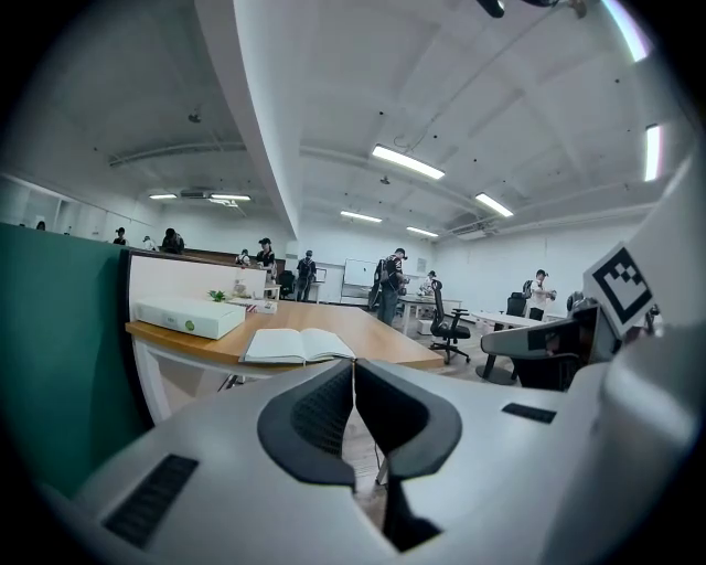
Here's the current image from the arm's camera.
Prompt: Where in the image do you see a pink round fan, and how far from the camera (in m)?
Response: Not in the image

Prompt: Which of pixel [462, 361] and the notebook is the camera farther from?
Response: Pixel [462, 361]

